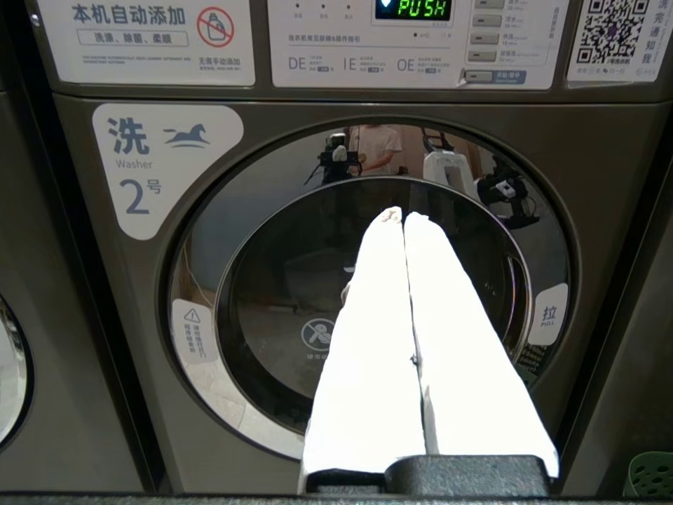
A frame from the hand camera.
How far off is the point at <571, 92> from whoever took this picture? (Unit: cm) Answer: 46.8 cm
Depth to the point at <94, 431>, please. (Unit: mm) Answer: 732 mm
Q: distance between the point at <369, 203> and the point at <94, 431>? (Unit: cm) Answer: 56.9 cm
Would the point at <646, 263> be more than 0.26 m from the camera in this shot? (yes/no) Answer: Yes
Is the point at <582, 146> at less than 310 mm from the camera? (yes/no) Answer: No
